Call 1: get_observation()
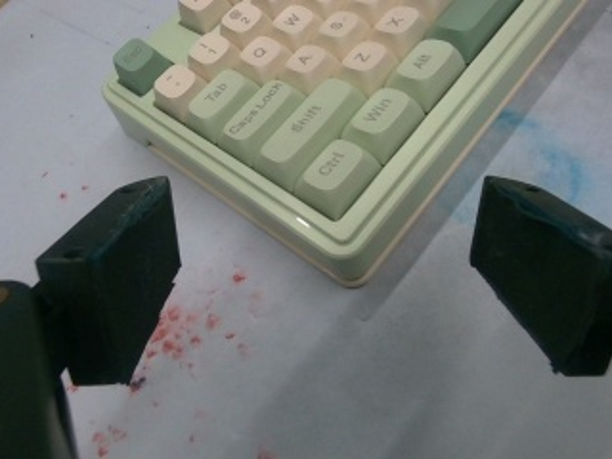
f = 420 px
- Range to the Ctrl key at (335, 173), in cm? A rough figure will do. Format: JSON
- {"answer_cm": 12}
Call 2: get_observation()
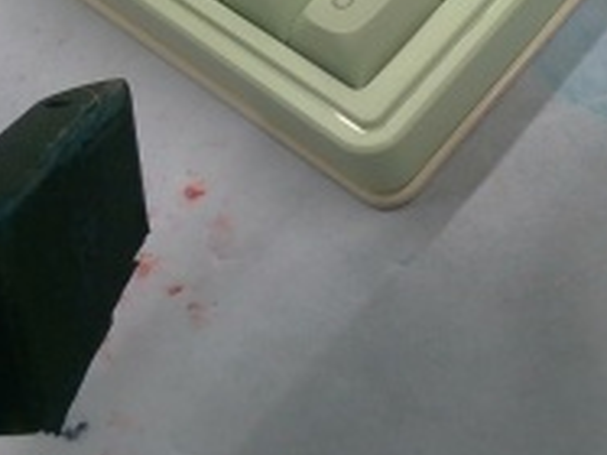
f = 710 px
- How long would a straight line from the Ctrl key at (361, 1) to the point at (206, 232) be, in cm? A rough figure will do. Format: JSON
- {"answer_cm": 6}
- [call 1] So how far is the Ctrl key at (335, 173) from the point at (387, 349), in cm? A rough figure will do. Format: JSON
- {"answer_cm": 5}
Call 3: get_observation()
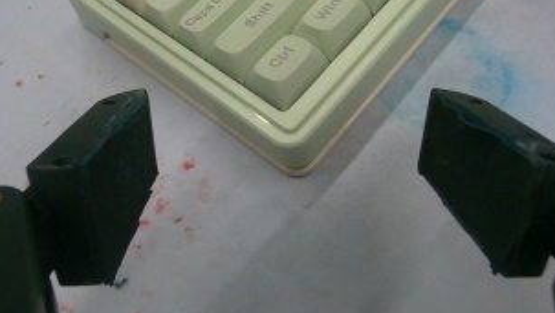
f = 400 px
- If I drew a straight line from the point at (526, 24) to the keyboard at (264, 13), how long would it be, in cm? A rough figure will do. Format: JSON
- {"answer_cm": 10}
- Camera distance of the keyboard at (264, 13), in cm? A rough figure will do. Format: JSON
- {"answer_cm": 13}
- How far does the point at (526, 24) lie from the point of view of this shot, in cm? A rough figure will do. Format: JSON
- {"answer_cm": 14}
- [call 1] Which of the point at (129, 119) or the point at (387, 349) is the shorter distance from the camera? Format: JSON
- {"answer": "point at (387, 349)"}
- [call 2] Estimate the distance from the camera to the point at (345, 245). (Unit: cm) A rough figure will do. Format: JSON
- {"answer_cm": 13}
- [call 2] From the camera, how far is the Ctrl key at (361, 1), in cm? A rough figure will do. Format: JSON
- {"answer_cm": 12}
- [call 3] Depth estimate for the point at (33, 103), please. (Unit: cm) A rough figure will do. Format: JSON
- {"answer_cm": 18}
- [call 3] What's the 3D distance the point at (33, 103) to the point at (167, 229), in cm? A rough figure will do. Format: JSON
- {"answer_cm": 10}
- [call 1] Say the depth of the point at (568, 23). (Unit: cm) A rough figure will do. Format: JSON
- {"answer_cm": 16}
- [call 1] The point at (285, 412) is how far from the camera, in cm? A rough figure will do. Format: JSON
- {"answer_cm": 12}
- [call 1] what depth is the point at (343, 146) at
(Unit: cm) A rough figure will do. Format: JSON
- {"answer_cm": 13}
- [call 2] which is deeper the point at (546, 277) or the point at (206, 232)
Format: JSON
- {"answer": "point at (206, 232)"}
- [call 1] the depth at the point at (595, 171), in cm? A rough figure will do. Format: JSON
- {"answer_cm": 13}
